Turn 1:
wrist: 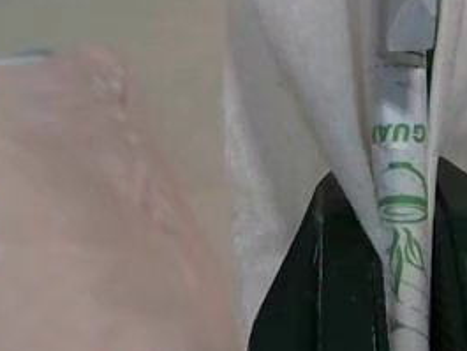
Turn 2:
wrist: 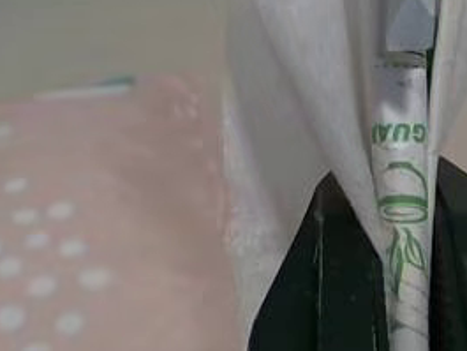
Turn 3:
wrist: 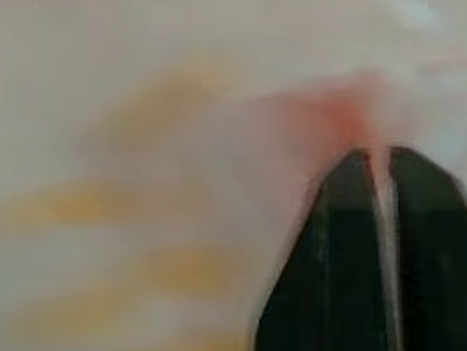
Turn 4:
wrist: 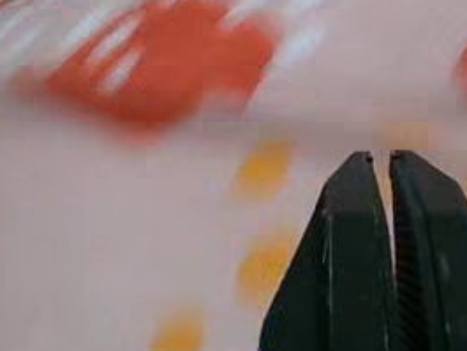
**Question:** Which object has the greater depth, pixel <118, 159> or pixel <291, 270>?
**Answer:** pixel <118, 159>

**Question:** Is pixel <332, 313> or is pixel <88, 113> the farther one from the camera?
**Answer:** pixel <88, 113>

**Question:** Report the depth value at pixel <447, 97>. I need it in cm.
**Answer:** approximately 18.9 cm

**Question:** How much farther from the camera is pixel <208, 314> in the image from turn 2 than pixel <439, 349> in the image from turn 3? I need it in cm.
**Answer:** 33.8 cm

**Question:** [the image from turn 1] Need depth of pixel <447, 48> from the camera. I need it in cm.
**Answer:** approximately 8.5 cm

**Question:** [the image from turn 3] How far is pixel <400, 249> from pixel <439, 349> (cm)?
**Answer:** approximately 1.3 cm

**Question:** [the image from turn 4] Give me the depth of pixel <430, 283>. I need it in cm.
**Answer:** approximately 7.8 cm

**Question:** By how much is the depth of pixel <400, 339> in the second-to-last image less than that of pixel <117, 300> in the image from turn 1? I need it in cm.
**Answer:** 29.0 cm

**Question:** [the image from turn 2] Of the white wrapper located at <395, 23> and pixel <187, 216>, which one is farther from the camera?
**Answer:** pixel <187, 216>

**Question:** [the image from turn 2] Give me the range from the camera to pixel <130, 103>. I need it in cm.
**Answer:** approximately 54.5 cm

